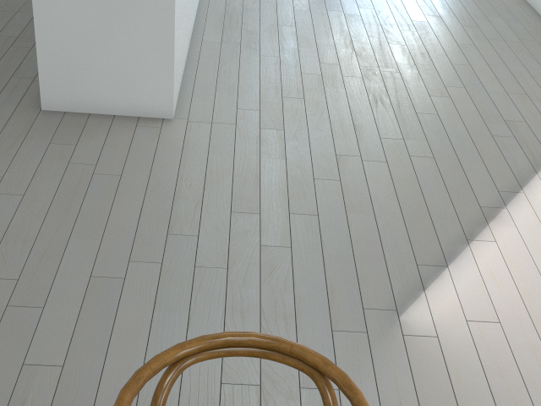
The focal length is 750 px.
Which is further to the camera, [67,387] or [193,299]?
[193,299]

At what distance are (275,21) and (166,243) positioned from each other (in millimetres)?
2871

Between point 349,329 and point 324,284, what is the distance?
0.86 ft

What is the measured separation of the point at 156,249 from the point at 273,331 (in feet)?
2.13

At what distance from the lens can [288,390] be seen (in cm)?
248

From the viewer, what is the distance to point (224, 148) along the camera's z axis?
12.6 feet

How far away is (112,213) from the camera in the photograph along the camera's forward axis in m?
3.25

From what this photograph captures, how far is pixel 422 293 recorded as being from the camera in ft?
9.73

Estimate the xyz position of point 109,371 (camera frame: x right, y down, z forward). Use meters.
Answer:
(-0.53, 0.56, 2.49)

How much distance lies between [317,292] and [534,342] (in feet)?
2.71

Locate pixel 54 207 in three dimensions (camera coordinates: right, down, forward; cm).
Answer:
(-94, 2, 325)

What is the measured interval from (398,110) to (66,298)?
2.38 metres

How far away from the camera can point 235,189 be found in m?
3.51

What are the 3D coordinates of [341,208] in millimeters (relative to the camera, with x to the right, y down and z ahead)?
(328, 25, 3441)

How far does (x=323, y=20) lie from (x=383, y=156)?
206cm

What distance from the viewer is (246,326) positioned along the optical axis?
2.72 m

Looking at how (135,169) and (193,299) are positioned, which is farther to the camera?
(135,169)

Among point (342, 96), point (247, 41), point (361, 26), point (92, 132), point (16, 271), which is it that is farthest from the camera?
point (361, 26)

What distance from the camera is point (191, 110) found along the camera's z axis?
416 cm

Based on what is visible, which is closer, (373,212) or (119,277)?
(119,277)

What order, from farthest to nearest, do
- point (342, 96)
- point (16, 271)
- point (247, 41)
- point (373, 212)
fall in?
point (247, 41) > point (342, 96) > point (373, 212) > point (16, 271)

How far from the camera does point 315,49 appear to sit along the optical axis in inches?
201

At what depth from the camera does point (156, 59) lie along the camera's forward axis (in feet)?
12.7
